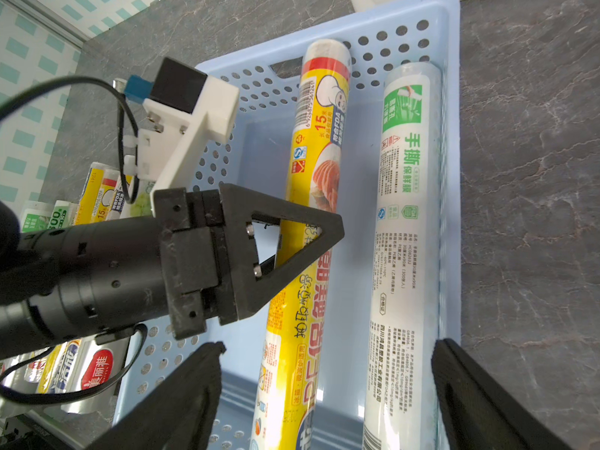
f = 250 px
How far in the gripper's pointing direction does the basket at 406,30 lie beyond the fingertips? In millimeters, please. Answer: Approximately 175 millimeters.
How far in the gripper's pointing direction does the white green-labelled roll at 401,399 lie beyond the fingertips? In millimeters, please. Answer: Approximately 34 millimeters.
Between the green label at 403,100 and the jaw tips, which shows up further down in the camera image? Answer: The jaw tips.
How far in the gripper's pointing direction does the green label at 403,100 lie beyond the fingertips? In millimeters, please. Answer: Approximately 156 millimeters.
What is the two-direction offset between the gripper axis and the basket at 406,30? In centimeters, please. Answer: Right 6.2 centimeters, then up 12.2 centimeters.
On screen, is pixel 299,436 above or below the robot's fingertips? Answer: Below.
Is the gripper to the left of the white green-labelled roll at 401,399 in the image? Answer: Yes.
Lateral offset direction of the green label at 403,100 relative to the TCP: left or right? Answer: Right.
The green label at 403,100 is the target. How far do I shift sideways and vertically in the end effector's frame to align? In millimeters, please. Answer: Right 61 millimeters, then up 76 millimeters.
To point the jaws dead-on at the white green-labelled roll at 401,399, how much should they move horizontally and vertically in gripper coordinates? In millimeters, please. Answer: Right 48 millimeters, then down 80 millimeters.
